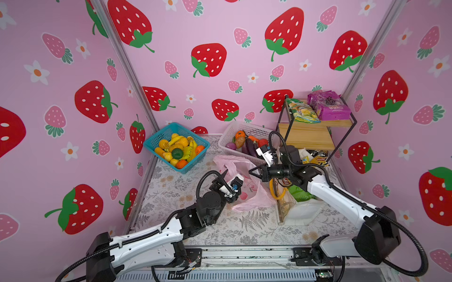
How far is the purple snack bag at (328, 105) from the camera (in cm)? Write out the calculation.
Real size ≈ 15.9 cm
Endpoints: (311, 106), (346, 104)
Size in the image = √((346 − 311)² + (106 − 104)²) = 35 px
Focal length ≈ 170 px
Depth = focal length × real size ÷ size in the image = 170 × 15.9 ÷ 35 = 77.2 cm
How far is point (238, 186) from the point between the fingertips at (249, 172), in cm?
21.4
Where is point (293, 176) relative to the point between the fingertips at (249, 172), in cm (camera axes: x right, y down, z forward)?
14.3, -0.3, -16.0
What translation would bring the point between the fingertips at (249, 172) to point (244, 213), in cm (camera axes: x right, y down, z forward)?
-1.2, 23.0, 11.8
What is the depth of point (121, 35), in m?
0.798
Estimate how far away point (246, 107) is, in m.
1.116
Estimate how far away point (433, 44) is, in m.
0.579
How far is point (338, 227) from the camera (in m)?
0.841
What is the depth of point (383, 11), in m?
0.737
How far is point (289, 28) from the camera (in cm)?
78.8
